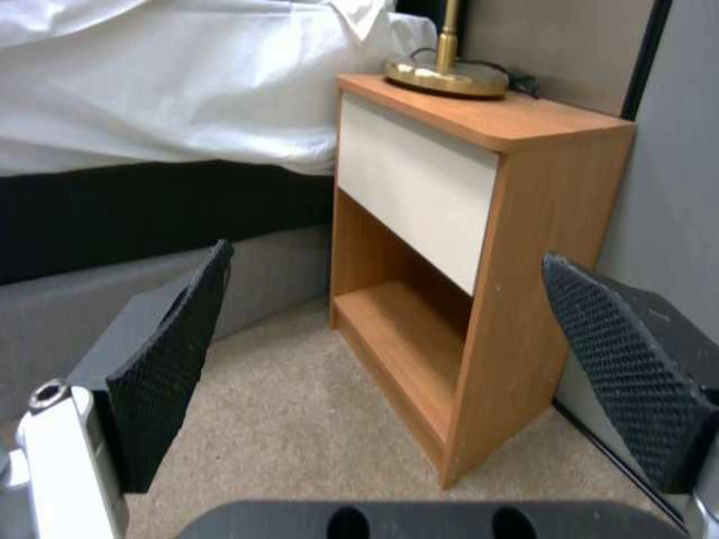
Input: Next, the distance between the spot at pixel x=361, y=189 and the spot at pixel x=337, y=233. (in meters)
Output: 0.149 meters
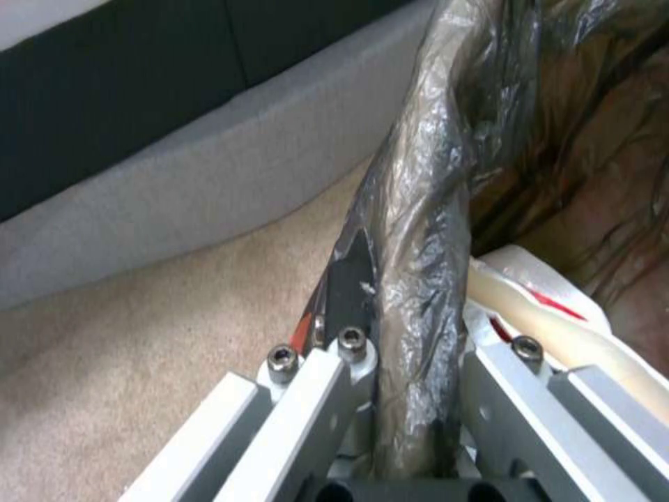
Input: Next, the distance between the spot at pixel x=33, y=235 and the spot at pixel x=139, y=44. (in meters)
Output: 0.277 meters
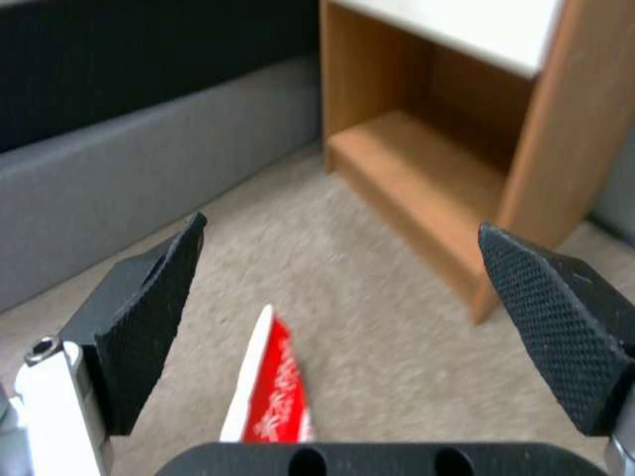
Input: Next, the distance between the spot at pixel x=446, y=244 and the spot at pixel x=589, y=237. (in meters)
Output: 0.305 meters
